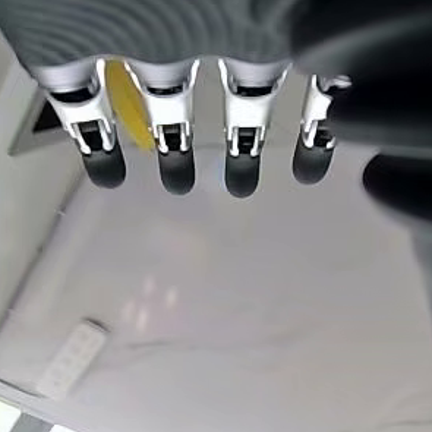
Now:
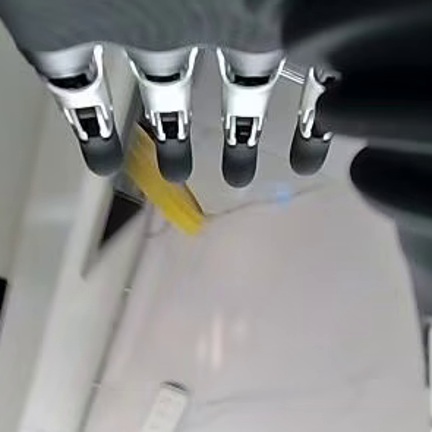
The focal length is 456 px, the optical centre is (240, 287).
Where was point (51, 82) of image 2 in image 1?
on the gripper
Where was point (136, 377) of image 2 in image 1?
[54, 307]
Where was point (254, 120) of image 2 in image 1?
moved
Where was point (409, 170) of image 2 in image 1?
on the gripper
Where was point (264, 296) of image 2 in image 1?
[203, 245]
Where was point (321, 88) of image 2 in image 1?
on the gripper
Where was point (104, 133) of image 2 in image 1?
on the gripper
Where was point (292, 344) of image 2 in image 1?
[223, 299]
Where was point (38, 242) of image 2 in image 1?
out of view
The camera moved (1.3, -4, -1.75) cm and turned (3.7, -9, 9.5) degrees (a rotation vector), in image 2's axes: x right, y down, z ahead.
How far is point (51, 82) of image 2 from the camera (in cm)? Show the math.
In image 1: it moves with the camera, so can't triangulate
Depth by eye ≈ 12.8 cm
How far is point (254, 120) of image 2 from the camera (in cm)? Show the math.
In image 1: it moved, so can't triangulate
Depth by eye ≈ 16.8 cm
